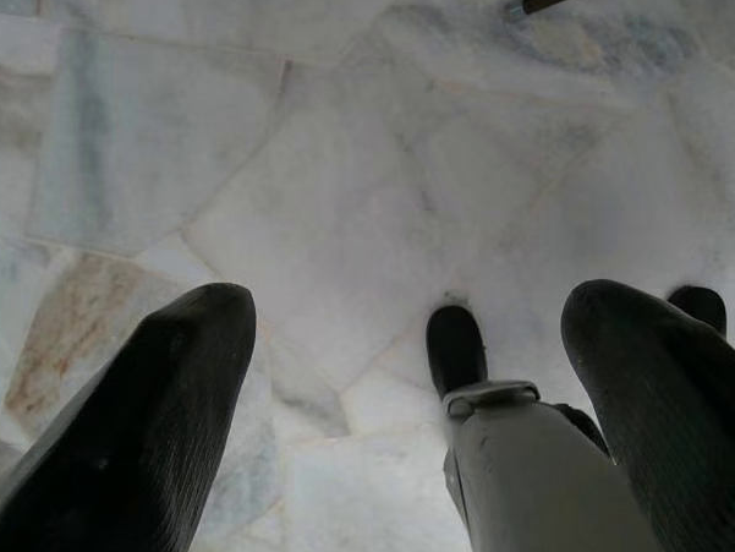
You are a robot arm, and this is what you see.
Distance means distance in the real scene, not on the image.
Input: Straight-line distance, pixel (x=533, y=1) to pixel (x=689, y=366)?
Output: That's roughly 66.6 cm.
Input: Straight-line distance, pixel (x=272, y=162) to pixel (x=11, y=116)?
Output: That's roughly 40.5 cm.
Input: Straight-line distance, pixel (x=62, y=42) to pixel (x=302, y=340)?
Output: That's roughly 55.9 cm.
Input: What's the depth of pixel (x=62, y=42) in this frame?
Output: Its depth is about 72.6 cm.
Input: Which one is farther, camera-wise: pixel (x=272, y=162) or pixel (x=689, y=366)?
Output: It would be pixel (x=272, y=162).
Input: does pixel (x=444, y=96) exceed 80 cm in distance from the camera
True or false?
Output: false
